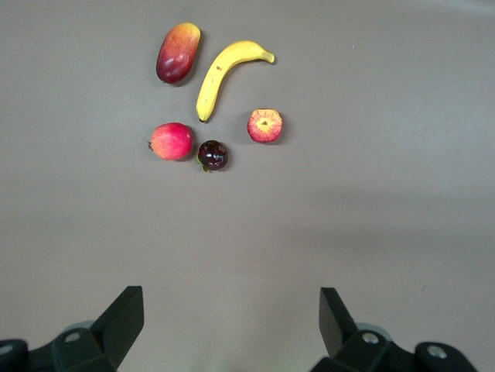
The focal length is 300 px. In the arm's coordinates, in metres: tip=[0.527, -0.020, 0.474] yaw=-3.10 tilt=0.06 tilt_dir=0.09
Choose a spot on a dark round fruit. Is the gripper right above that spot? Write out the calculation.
Dark round fruit: pixel (212, 154)
Where the gripper would land: (259, 197)
Error right in the picture ≈ -0.088 m
Error up in the picture ≈ 0.093 m
Picture right, in the arm's axes = (cos(yaw), sin(yaw)) = (cos(-3.10), sin(-3.10)) = (-0.999, -0.042)
Picture up, in the arm's axes = (-sin(yaw), cos(yaw)) = (0.042, -0.999)
Move = error right * picture right + error up * picture up = -0.088 * (-0.999, -0.042) + 0.093 * (0.042, -0.999) = (0.092, -0.089) m
Goal = tip + move = (0.527, -0.020) + (0.092, -0.089) = (0.619, -0.109) m
Length of the move = sqrt(0.092^2 + (-0.089)^2) = 0.128 m
Lined up (within 0.02 m)? 0.128 >= 0.02, so no
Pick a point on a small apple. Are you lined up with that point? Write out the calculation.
Small apple: pixel (265, 123)
Where the gripper would land: (259, 197)
Error right in the picture ≈ 0.017 m
Error up in the picture ≈ 0.147 m
Picture right, in the arm's axes = (cos(yaw), sin(yaw)) = (cos(-3.10), sin(-3.10)) = (-0.999, -0.042)
Picture up, in the arm's axes = (-sin(yaw), cos(yaw)) = (0.042, -0.999)
Move = error right * picture right + error up * picture up = 0.017 * (-0.999, -0.042) + 0.147 * (0.042, -0.999) = (-0.011, -0.148) m
Goal = tip + move = (0.527, -0.020) + (-0.011, -0.148) = (0.516, -0.168) m
Length of the move = sqrt((-0.011)^2 + (-0.148)^2) = 0.148 m
Lined up (within 0.02 m)? 0.148 >= 0.02, so no
